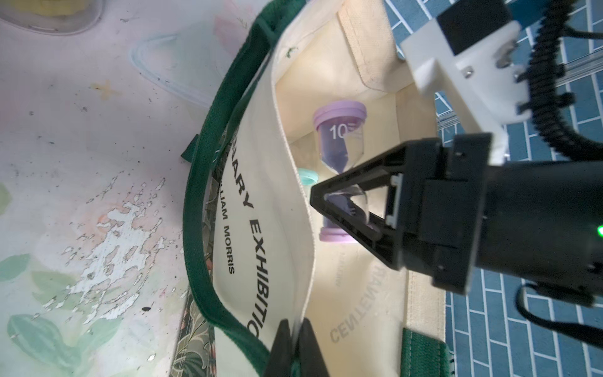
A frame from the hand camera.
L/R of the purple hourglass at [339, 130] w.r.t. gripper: Right.
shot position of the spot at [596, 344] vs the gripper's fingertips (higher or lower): Lower.
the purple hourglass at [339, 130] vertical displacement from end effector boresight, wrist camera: Up 5.4 centimeters.
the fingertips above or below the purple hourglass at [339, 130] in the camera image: Below.
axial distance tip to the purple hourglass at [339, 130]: 11.4 centimeters.
